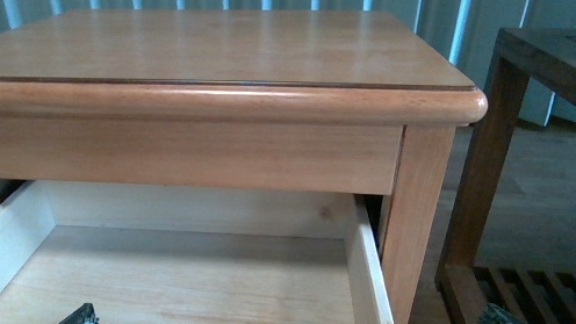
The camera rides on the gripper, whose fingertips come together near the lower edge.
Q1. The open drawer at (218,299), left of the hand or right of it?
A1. left

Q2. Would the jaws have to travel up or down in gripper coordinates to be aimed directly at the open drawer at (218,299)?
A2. down

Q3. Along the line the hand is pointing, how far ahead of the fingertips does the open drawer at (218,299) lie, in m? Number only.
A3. 0.257

